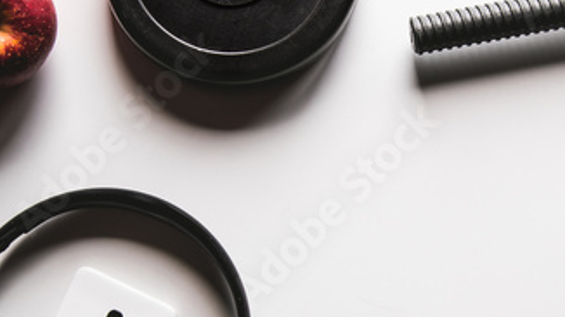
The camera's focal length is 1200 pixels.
| the headphone headband distance from viewpoint | 0.778 metres |
